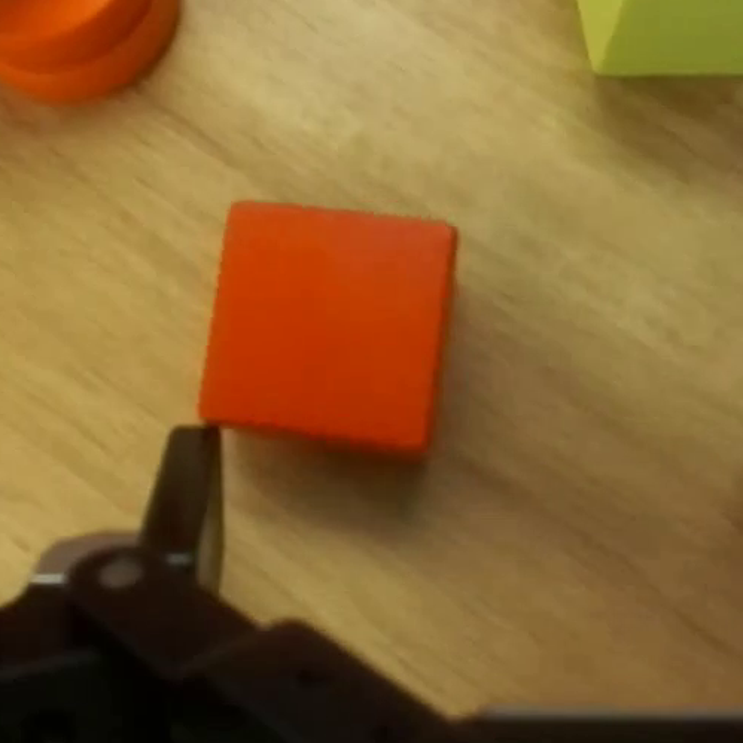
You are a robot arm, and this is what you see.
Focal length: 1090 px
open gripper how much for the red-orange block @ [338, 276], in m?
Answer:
Around 0.032 meters.
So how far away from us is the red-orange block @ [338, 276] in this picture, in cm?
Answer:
Around 14.9 centimeters.
